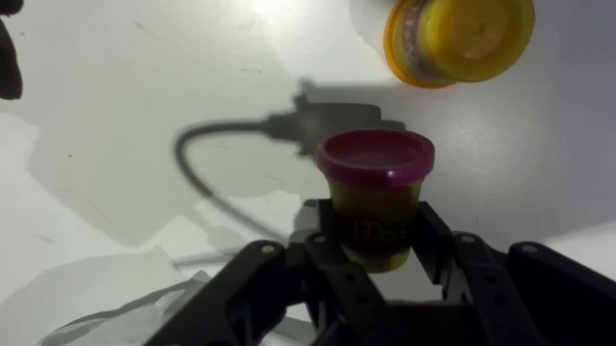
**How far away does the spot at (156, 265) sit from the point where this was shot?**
23.4 centimetres.

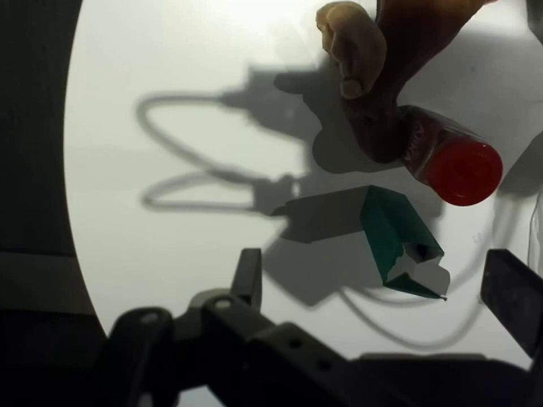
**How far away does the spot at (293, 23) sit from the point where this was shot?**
32.5 centimetres.

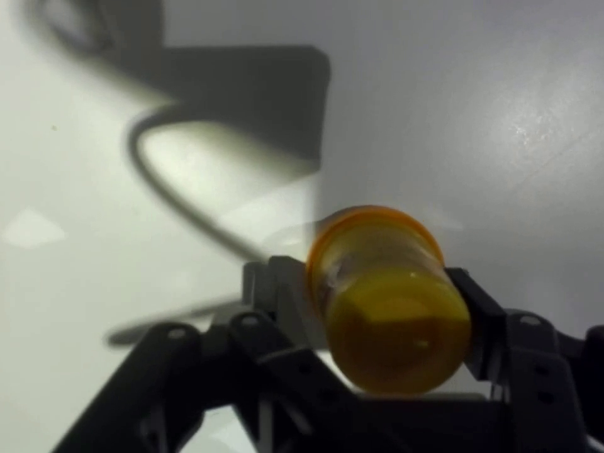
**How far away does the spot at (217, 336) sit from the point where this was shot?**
12.3 centimetres.

